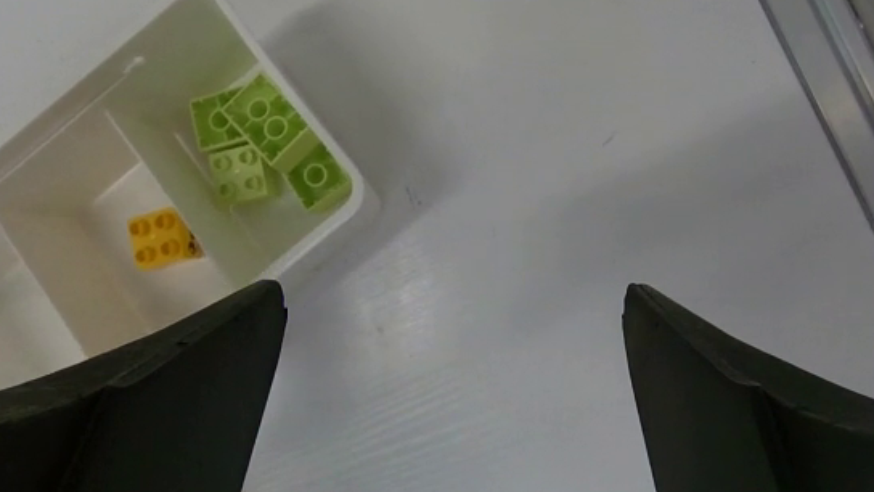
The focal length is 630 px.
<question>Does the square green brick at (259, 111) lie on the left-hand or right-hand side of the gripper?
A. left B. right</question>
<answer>A. left</answer>
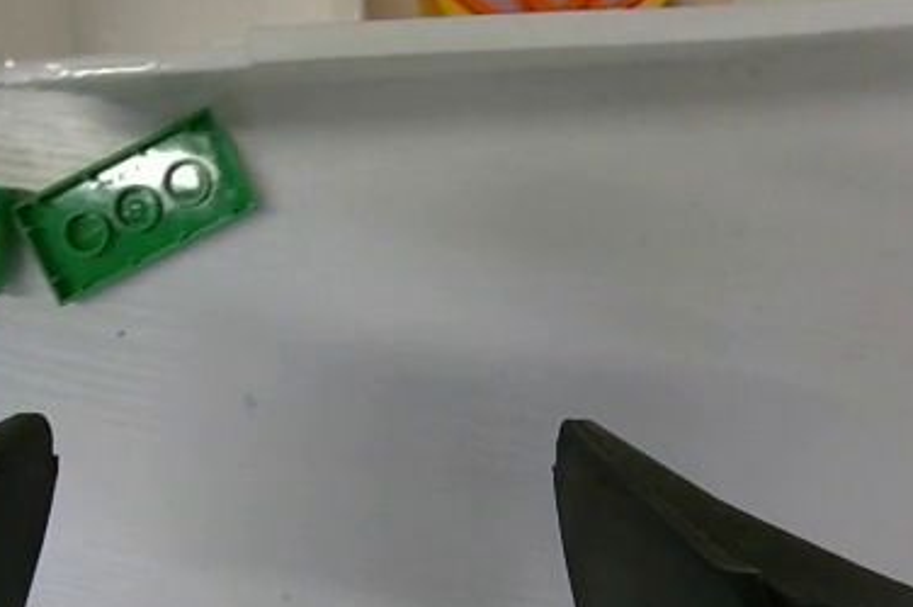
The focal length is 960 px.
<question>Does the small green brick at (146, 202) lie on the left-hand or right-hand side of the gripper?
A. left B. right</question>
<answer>A. left</answer>
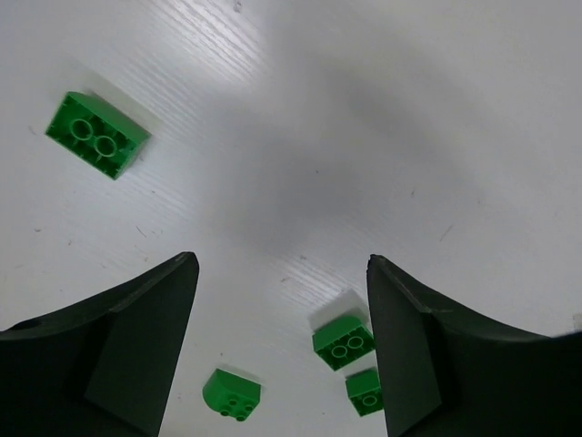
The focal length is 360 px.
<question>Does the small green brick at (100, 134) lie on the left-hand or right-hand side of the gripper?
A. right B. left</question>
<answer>B. left</answer>
